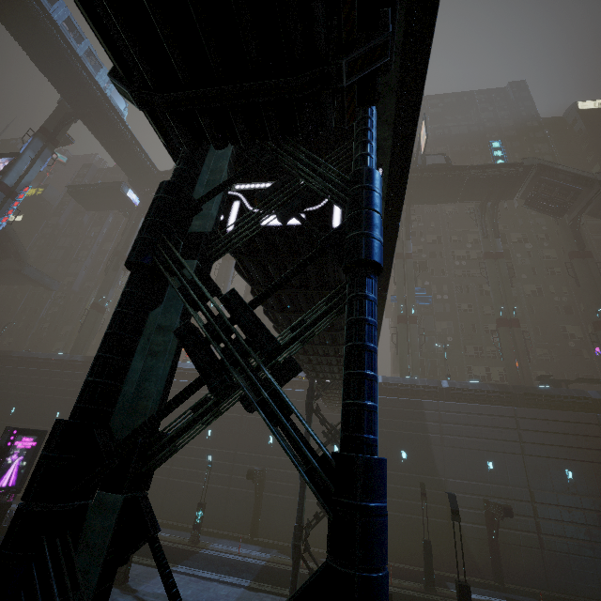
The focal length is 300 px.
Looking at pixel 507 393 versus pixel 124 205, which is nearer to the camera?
pixel 507 393

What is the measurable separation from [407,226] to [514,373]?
2146cm

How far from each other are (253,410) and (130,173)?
5286cm

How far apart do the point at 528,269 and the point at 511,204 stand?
12310 mm

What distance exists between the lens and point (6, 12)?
95.2 ft

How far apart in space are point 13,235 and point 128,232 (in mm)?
14500

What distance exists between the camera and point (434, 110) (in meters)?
61.9

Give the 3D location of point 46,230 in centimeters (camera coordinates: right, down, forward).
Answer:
(-5323, -1466, 6297)

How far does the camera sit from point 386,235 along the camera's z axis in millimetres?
8102

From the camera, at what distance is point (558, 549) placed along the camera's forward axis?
21156 millimetres

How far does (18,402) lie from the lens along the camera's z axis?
34.1 metres

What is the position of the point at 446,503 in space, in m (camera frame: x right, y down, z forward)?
(11.36, 15.81, 23.38)

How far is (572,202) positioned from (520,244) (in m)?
11.8

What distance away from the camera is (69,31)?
3500cm

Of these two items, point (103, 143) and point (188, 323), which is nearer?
point (188, 323)

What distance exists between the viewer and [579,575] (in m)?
20.6

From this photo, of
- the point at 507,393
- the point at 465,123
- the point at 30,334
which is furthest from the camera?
the point at 465,123

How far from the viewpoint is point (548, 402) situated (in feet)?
84.5

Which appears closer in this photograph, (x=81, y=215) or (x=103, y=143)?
(x=103, y=143)

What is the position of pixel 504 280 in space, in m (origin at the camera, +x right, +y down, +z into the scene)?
(24.04, -2.38, 35.38)

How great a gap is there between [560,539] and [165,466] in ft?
105

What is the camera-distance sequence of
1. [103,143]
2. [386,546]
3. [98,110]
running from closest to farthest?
[386,546] < [98,110] < [103,143]

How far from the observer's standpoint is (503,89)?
61.0 meters
